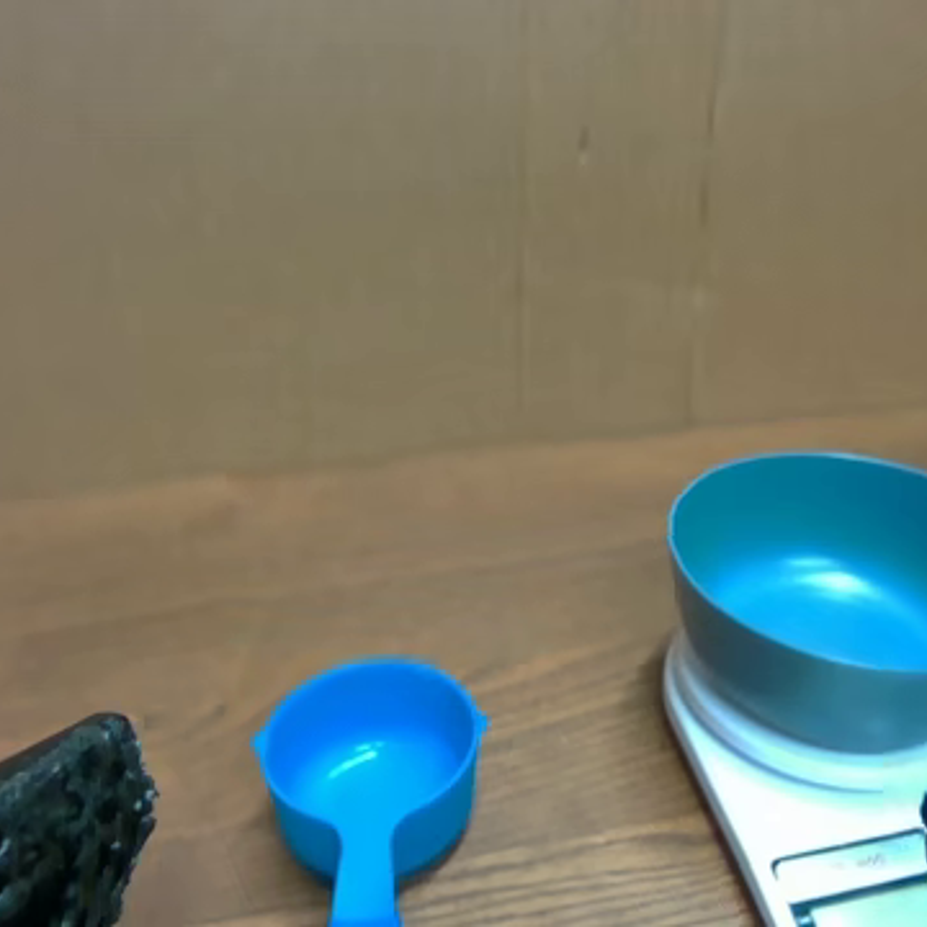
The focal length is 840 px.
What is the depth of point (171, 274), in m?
0.566
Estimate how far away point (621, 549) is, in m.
0.548
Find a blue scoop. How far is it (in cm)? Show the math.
Position in the image: (366, 742)
Edge pixels: (331, 670), (429, 866)
Size in the image = √((429 − 331)² + (866 − 670)²) = 219 px
True size ≈ 9.3 cm
Distance from the camera = focal length × true size ÷ size in the image = 840 × 9.3 ÷ 219 = 35.7 cm
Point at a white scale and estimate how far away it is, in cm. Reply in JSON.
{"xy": [814, 807], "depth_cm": 34.2}
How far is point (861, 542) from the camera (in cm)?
44.4
